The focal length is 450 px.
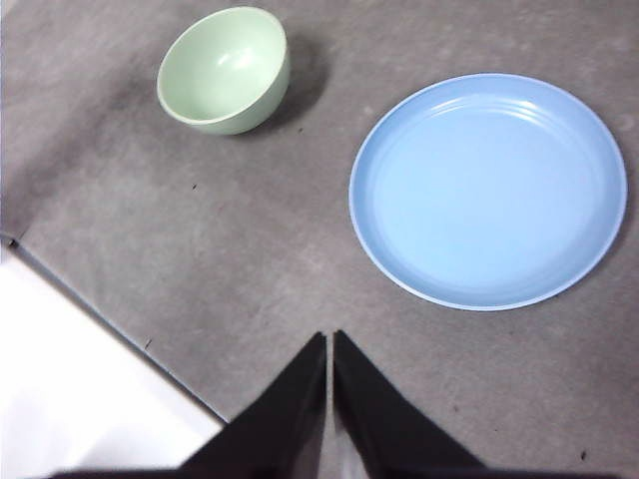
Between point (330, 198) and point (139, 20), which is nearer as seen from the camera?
point (330, 198)

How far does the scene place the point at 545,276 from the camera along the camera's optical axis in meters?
0.325

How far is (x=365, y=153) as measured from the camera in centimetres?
39.0

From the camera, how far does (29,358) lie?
1.440ft

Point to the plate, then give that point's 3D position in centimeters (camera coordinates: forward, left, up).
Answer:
(488, 191), at (36.6, -13.1, 3.8)

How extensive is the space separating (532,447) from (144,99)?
514 millimetres

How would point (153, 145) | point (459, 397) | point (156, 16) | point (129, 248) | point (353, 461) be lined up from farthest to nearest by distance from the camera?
1. point (156, 16)
2. point (153, 145)
3. point (129, 248)
4. point (459, 397)
5. point (353, 461)

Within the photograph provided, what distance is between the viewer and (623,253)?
12.81 inches

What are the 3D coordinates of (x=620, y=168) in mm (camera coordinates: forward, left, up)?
(322, -209, 50)

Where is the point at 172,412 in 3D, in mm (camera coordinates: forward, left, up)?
(379, 130, -147)

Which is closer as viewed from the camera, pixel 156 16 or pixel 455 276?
pixel 455 276

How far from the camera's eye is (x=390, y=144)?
0.400m

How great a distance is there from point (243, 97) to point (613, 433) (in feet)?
1.418

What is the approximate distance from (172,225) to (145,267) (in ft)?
0.160

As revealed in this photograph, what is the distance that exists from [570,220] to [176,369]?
343mm

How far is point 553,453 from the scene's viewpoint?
29.5 cm

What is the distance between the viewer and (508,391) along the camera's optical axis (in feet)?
1.034

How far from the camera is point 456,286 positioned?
1.134 feet
